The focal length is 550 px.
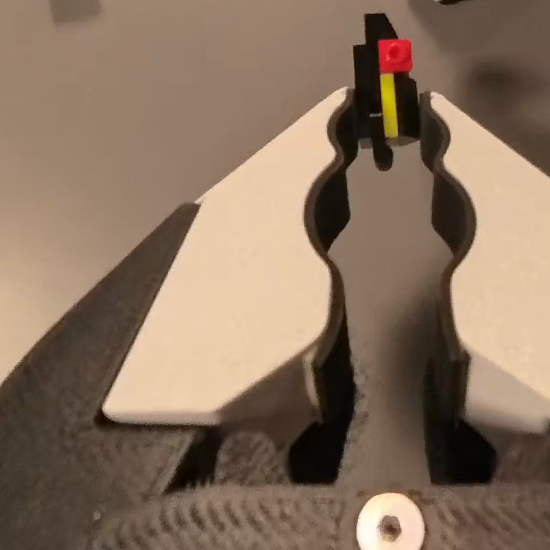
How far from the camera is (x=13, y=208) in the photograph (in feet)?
0.635

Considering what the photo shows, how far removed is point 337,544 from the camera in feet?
0.182

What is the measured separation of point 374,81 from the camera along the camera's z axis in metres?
0.129

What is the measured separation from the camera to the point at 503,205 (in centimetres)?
8.9

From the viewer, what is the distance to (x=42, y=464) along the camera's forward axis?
0.234 ft

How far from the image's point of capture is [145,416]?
7.3 centimetres

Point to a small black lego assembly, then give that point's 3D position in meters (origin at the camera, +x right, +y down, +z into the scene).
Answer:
[383, 101], at (0.026, -0.042, 0.127)

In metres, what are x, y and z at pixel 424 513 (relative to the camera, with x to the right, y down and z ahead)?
(0.015, 0.022, 0.056)

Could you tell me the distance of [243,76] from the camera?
18.6cm

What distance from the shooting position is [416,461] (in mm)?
173

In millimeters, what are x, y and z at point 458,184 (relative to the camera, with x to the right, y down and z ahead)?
(33, -16, 95)
